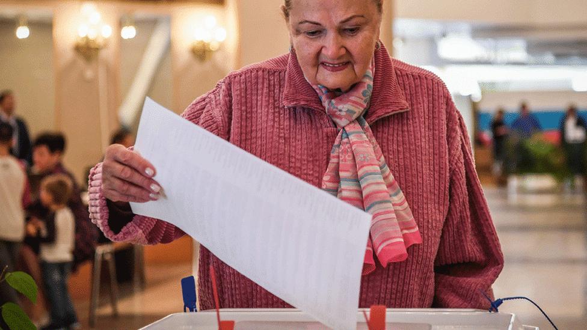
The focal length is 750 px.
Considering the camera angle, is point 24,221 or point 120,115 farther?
point 120,115

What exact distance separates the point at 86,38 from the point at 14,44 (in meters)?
0.89

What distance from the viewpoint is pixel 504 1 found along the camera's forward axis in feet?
38.0

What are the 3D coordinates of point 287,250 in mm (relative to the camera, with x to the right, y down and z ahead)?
(-8, 105, 914)

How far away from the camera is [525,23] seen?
1150 cm

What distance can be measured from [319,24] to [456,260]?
538 millimetres

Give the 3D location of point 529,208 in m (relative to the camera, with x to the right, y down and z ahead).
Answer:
(4.09, 0.75, 12.95)

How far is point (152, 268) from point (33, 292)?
24.8 ft

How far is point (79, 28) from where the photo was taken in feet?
29.4

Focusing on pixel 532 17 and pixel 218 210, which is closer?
pixel 218 210

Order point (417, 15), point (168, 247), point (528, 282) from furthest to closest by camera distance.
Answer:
point (417, 15), point (168, 247), point (528, 282)

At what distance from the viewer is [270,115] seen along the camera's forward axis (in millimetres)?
1420

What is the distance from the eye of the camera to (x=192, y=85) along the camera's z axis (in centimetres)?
952

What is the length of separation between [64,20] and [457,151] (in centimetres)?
828

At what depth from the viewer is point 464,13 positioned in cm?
1107

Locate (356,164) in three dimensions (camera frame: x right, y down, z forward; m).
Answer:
(0.11, 0.00, 1.31)

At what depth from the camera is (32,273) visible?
17.9 feet

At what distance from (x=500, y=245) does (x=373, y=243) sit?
0.31 m

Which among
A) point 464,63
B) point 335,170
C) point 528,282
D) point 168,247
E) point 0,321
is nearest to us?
point 335,170

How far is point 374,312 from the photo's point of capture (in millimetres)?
942

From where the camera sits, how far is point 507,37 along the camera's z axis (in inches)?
514

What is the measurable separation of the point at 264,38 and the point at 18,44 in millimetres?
6198

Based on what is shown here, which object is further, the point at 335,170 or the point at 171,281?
the point at 171,281
